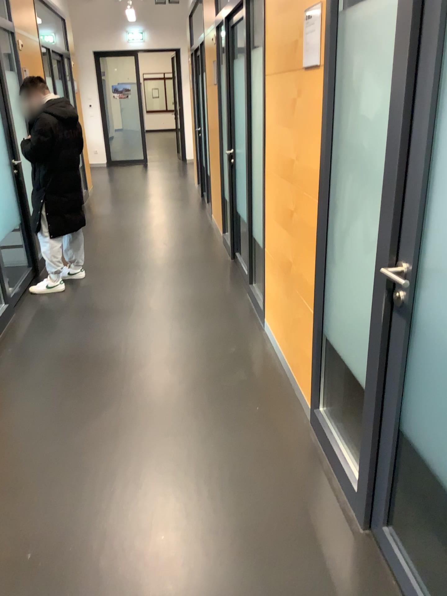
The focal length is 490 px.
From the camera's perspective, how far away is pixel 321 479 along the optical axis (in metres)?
2.04

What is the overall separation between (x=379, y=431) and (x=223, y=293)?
7.99 ft

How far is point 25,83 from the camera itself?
3900 millimetres

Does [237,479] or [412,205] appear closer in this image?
[412,205]

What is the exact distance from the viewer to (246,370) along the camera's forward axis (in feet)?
9.33

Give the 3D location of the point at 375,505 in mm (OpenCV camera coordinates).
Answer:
(527, 739, 1710)

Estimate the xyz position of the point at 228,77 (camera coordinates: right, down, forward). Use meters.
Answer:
(0.05, -1.84, 4.25)

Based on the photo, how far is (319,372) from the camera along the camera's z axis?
2406 millimetres

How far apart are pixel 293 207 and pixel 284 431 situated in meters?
1.06

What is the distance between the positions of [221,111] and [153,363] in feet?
8.79

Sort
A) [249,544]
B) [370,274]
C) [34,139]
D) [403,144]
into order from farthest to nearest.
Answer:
[34,139] → [249,544] → [370,274] → [403,144]

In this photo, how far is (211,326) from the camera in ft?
11.2

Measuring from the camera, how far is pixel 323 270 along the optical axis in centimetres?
219

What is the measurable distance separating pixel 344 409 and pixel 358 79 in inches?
53.6

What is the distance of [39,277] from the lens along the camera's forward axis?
436cm

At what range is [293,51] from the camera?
2152 mm

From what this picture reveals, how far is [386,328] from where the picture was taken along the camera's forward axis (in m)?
1.49

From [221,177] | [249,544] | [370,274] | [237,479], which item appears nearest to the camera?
[370,274]

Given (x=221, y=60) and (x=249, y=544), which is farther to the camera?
(x=221, y=60)

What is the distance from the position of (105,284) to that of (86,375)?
1502 mm

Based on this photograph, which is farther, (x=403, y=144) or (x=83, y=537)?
(x=83, y=537)

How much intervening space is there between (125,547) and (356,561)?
80 centimetres

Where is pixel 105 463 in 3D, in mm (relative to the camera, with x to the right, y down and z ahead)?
(-514, 750, 2160)
